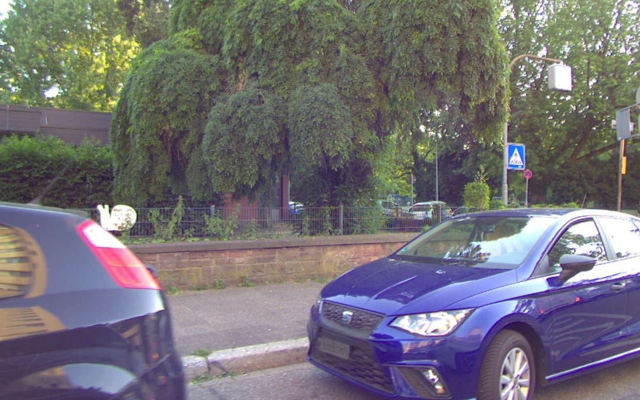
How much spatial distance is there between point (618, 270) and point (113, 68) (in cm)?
4548

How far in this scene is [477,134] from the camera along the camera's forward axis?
9.44 m

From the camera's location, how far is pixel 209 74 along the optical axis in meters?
8.98

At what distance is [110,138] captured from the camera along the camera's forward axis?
32.5 feet

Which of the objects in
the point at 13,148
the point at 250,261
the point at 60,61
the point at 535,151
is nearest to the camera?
the point at 250,261

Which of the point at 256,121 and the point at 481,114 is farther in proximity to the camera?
the point at 481,114

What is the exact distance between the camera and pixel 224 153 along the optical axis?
8189 millimetres

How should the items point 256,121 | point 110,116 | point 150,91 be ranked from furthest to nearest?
point 110,116 > point 150,91 > point 256,121

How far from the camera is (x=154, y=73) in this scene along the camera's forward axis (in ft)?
29.2

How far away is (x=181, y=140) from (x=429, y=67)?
470cm

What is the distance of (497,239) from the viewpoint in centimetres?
522

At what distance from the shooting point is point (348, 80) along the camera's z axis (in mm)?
8297

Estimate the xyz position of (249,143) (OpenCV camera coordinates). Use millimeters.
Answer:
(-1192, -919, 8146)

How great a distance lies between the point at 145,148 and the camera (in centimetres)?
903

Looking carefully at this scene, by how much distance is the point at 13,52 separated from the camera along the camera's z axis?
143 feet

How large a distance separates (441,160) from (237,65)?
34.1 metres

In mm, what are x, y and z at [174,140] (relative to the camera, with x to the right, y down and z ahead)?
(-2959, -1150, 9724)

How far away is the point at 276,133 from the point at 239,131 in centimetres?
63

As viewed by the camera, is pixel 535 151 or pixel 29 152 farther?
pixel 535 151

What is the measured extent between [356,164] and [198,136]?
345 centimetres

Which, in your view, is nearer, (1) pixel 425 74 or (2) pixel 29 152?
(1) pixel 425 74

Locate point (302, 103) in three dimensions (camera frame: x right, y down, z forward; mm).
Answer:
(-289, -1499, 7883)

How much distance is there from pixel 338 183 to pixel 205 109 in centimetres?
321
